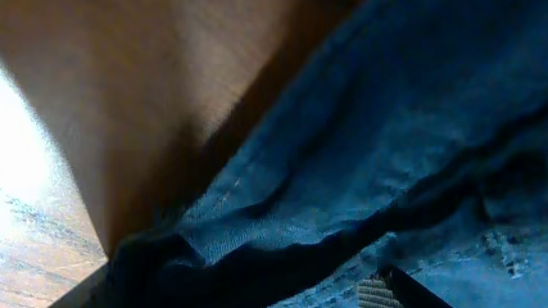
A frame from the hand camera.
Report the depth value at point (166, 263). Report lengths in mm. No need to be exact. Just the number.
Answer:
86
Report the depth value at point (496, 271). Report lengths in mm. No need to be exact. Just the number.
Answer:
113
Report the depth value at point (397, 240). Report lengths in mm. No need to be exact. Just the number.
Answer:
89
Report the depth value at point (289, 81). Report lengths in mm. No need to be exact. Just the number.
Answer:
61
